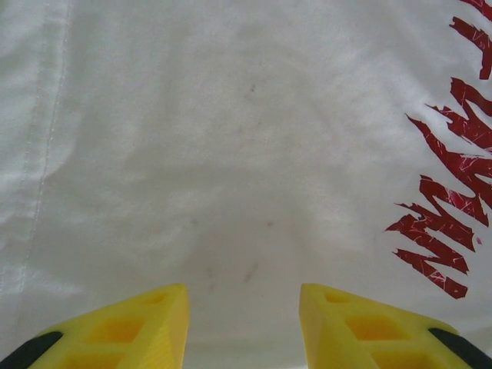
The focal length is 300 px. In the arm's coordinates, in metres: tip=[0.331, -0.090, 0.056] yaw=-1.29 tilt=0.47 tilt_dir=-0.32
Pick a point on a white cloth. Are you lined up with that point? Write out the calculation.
White cloth: at (223, 147)
Spot straight below the gripper: (219, 262)
Offset right in the image ≈ 0.002 m
Offset up in the image ≈ 0.048 m
Image right, in the arm's axes = (cos(yaw), sin(yaw)) = (cos(-1.29), sin(-1.29)) = (0.277, -0.961)
Image up, in the arm's axes = (-sin(yaw), cos(yaw)) = (0.961, 0.277)
Move = offset right × image right + offset up × image up = 0.002 × (0.277, -0.961) + 0.048 × (0.961, 0.277) = (0.047, 0.011) m
New position = tip + move = (0.331, -0.090) + (0.047, 0.011) = (0.378, -0.079) m
Distance to move = √(0.047² + 0.011²) = 0.048 m
Lined up (within 0.02 m)? 0.048 ≥ 0.02, so no
